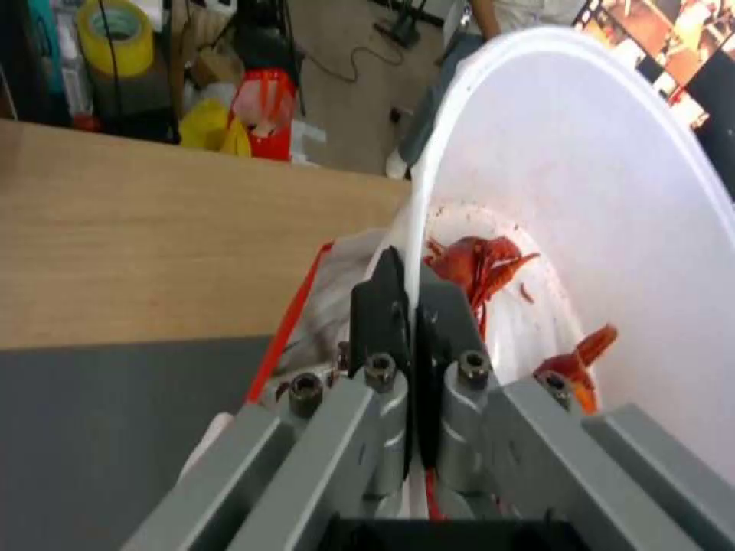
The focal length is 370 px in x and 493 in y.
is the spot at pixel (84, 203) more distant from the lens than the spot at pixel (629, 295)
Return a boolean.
True
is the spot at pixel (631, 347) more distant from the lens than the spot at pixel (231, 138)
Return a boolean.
False
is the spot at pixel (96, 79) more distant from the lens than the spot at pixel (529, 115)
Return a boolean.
True
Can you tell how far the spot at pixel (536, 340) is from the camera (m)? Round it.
0.23 metres.
